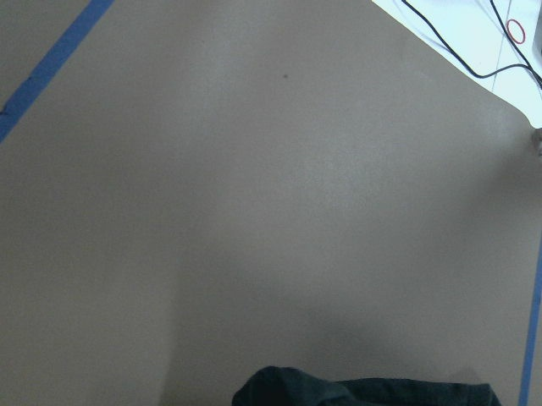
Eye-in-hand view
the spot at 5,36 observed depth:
21.2 cm
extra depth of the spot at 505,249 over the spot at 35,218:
13.4 cm
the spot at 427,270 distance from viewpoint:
29.1 cm
